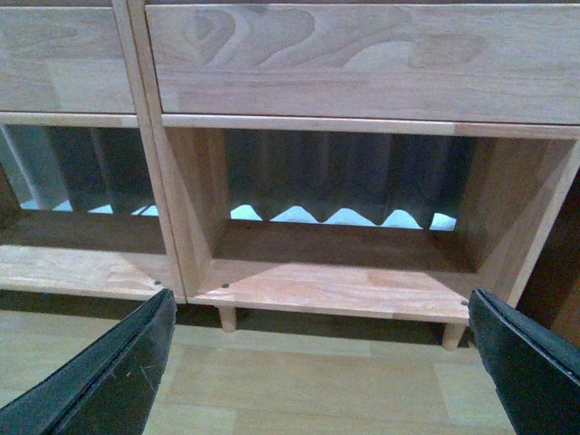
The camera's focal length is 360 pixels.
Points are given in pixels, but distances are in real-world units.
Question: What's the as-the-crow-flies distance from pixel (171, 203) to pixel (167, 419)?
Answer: About 0.383 m

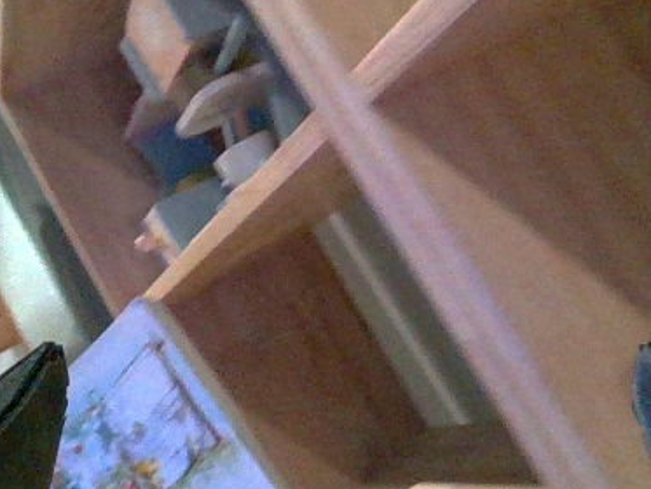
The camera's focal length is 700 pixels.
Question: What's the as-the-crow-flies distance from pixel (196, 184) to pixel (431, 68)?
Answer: About 0.556 m

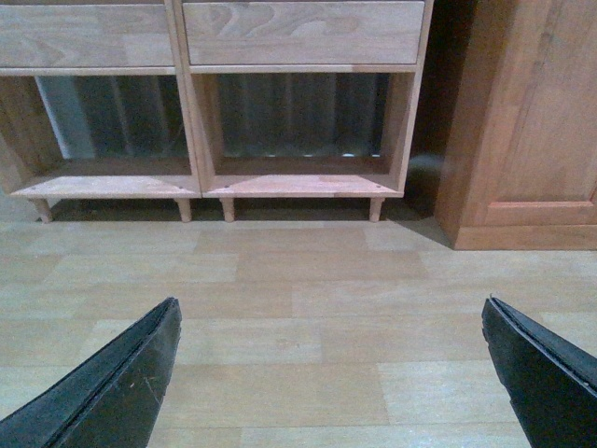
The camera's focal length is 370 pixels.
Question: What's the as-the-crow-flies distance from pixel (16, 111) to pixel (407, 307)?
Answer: About 1.242 m

